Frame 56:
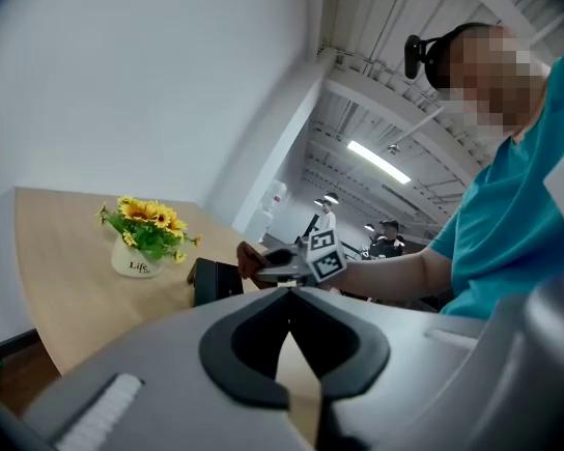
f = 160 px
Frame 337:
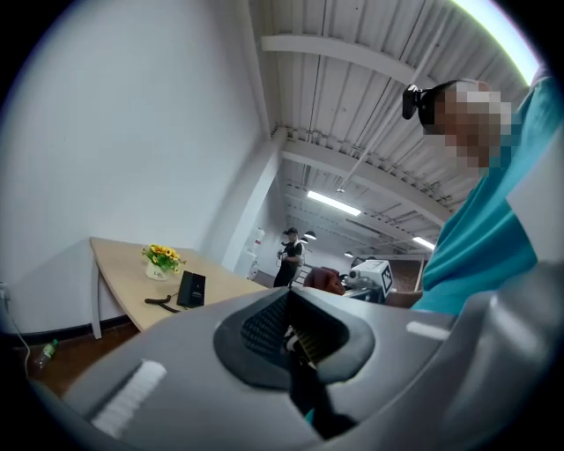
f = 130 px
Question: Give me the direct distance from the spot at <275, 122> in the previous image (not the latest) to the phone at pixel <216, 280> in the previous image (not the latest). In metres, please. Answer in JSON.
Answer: {"answer_m": 1.41}

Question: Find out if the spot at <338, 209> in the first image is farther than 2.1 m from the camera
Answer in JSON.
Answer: {"answer": true}

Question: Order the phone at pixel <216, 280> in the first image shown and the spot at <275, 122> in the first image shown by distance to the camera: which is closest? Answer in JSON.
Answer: {"answer": "phone at pixel <216, 280> in the first image shown"}

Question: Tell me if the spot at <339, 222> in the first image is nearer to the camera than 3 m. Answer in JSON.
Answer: {"answer": false}

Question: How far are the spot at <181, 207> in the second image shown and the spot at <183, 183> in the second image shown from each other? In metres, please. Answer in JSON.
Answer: {"answer_m": 0.22}

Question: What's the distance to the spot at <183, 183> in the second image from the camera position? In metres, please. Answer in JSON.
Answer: {"answer_m": 0.90}

